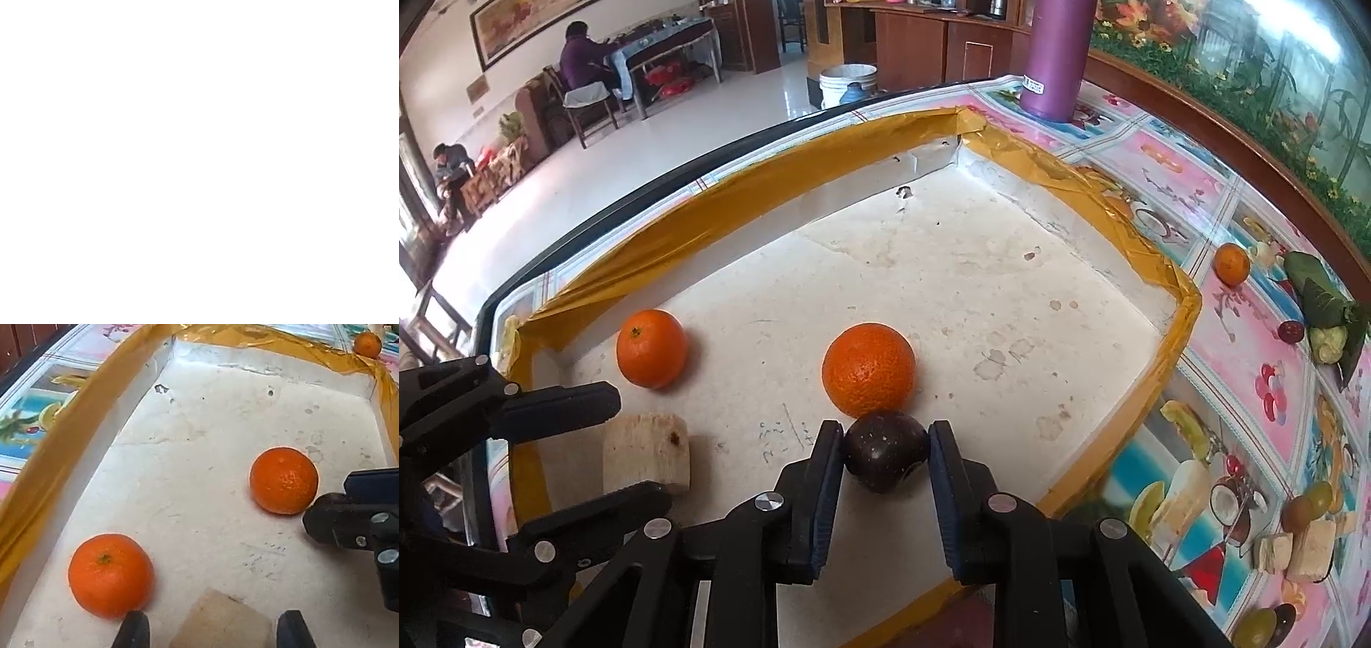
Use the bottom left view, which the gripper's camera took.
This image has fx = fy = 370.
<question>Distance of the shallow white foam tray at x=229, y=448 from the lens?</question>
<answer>~23.0 cm</answer>
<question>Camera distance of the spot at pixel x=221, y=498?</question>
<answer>~20.0 cm</answer>
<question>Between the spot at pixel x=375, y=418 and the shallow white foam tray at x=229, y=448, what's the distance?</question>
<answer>~12.6 cm</answer>
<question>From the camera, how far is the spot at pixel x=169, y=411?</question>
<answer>~25.4 cm</answer>
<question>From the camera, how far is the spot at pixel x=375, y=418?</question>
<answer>~26.2 cm</answer>
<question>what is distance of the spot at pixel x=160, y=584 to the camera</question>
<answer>~16.0 cm</answer>
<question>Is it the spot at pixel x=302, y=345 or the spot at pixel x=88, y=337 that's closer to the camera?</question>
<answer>the spot at pixel x=302, y=345</answer>
